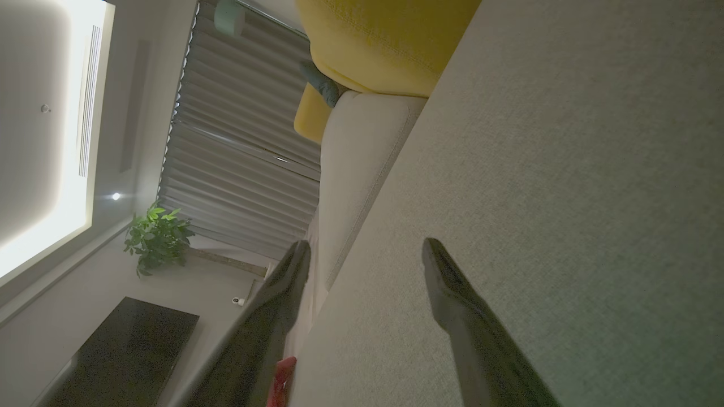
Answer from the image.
Relative to the camera, the point at <598, 194> sits at a depth of 0.13 m.
Depth-wise, the point at <161, 222> exceeds the point at <171, 346> by 0.73 m.
The camera is separated from the point at <84, 126> by 2.32 m.
